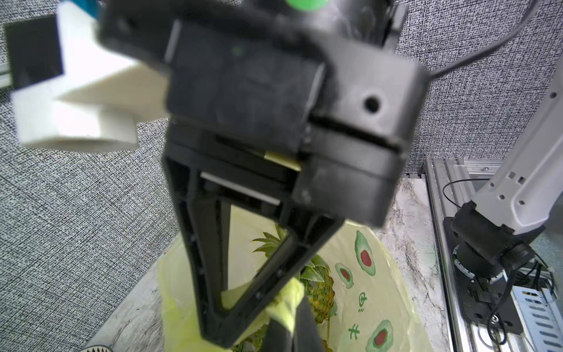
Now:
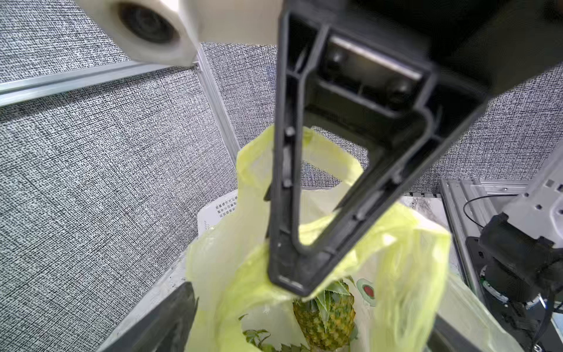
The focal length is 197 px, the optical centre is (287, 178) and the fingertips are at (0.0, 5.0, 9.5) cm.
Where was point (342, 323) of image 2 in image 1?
[320, 303]
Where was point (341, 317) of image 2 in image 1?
[319, 298]
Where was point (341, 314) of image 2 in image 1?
[319, 296]
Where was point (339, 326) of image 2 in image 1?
[318, 306]
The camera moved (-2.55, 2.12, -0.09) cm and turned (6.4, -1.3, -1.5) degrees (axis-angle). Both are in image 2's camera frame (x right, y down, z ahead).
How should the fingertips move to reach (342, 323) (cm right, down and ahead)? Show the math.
Match in image 1: (320, 303)
Lens distortion: small
With the camera's turn undone = (320, 303) rotated by (-6.4, 1.3, 1.5) degrees = (324, 338)
Shift in x = 324 - 342 = -18 px
Pixels from centre = 324 - 287 = 37 px
Depth = (focal length × move right - pixels from centre × move ahead) / shift = (197 × (-2.55) - 37 × (-0.09)) / (-18) = (-502.35 - (-3.33)) / (-18) = -499.02 / (-18) = 27.7 cm
Right of the camera ≈ 7.7 cm
Down from the camera ≈ 19.0 cm
From the fingertips = (right, down, depth) - fingertips = (7.7, 19.0, 27.7) - (0.0, 5.0, 9.5) = (7.7, 14.0, 18.2) cm
Is that point where the fingertips would close? no
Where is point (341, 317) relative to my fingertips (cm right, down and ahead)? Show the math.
Match in image 1: (319, 298)
Lens distortion: small
With the camera's turn undone = (319, 298) rotated by (-6.4, 1.3, 1.5) degrees = (323, 332)
Shift in x = 323 - 341 = -18 px
Pixels from centre = 323 - 287 = 36 px
Depth = (focal length × move right - pixels from centre × move ahead) / shift = (197 × (-2.55) - 36 × (-0.09)) / (-18) = (-502.35 - (-3.24)) / (-18) = -499.11 / (-18) = 27.7 cm
Right of the camera ≈ 7.6 cm
Down from the camera ≈ 18.2 cm
From the fingertips = (right, down, depth) - fingertips = (7.6, 18.2, 27.7) - (0.0, 5.0, 9.5) = (7.6, 13.2, 18.2) cm
Is that point where the fingertips would close? no
